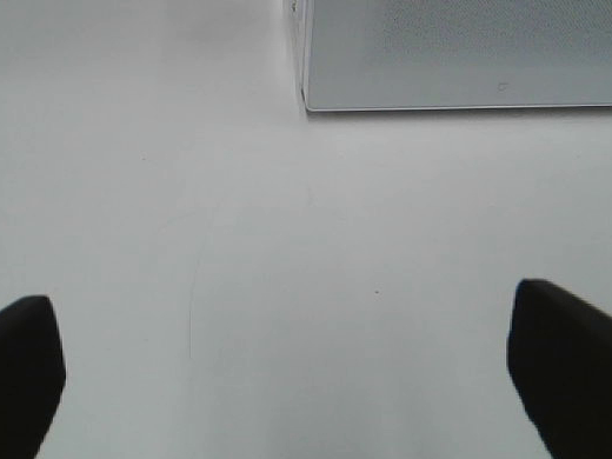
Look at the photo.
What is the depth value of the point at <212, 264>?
It's about 43.5 centimeters away.
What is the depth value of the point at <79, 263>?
It's about 43.0 centimeters away.
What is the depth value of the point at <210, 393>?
It's about 37.3 centimeters away.
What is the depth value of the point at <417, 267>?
It's about 44.0 centimeters away.
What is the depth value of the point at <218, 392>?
It's about 37.3 centimeters away.
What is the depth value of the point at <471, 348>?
It's about 40.1 centimeters away.
